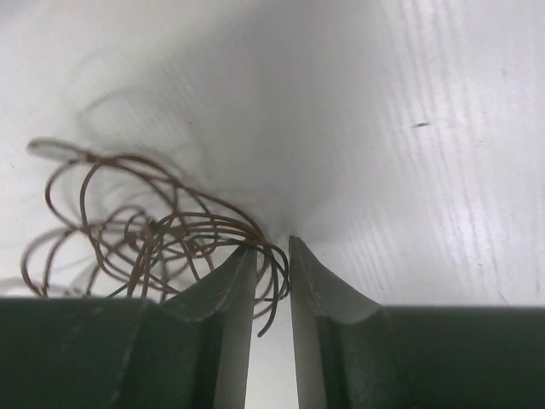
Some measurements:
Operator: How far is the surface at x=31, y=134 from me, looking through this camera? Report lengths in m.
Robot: 0.150 m
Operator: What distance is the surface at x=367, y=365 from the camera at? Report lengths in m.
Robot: 0.033 m
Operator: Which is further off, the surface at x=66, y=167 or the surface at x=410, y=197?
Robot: The surface at x=66, y=167
